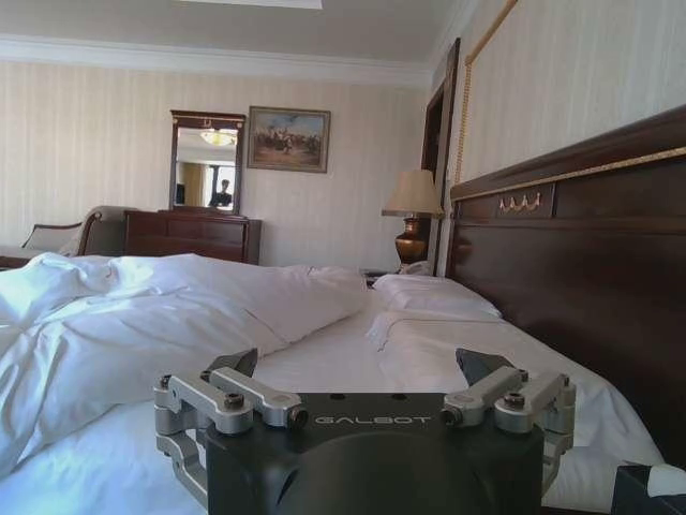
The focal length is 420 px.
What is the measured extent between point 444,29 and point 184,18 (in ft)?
6.943

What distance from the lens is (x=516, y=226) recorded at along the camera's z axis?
1.502m

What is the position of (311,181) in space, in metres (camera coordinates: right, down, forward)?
(-0.262, -0.783, 4.190)

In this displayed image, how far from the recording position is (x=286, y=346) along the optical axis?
3.803 ft

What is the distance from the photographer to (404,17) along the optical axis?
3.165m

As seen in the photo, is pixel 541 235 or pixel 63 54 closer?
pixel 541 235

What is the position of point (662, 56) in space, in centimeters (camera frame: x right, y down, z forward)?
(69.1, -43.4, 88.6)

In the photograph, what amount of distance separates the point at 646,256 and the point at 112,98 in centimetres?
470.8

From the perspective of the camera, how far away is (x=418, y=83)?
405.4 centimetres

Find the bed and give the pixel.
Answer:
[323, 366]

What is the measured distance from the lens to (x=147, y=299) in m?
0.855

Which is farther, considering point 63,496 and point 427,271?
point 427,271

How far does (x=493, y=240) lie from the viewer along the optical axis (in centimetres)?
172.5

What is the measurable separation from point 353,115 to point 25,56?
131.32 inches

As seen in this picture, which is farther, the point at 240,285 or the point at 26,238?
the point at 26,238

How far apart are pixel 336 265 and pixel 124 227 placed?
6.697 feet

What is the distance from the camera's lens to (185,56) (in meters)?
4.117

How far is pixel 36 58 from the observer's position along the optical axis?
4170 millimetres
